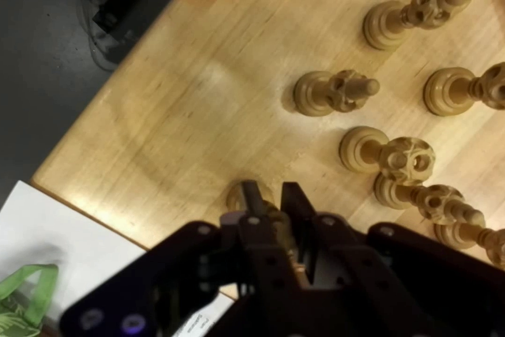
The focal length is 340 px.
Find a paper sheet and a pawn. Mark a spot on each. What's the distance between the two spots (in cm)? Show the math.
Paper sheet: pixel (40, 233), depth ~ 22.1 cm
Pawn: pixel (454, 88), depth ~ 20.4 cm
Difference across the image ~ 27.0 cm
Depth difference = 22.1 - 20.4 = 1.7 cm
Distance = sqrt(difference across the image**2 + depth difference**2) = sqrt(27.0**2 + 1.7**2) = 27.1 cm
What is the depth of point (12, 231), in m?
0.219
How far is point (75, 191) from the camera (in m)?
0.221
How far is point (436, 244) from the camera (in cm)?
11.2
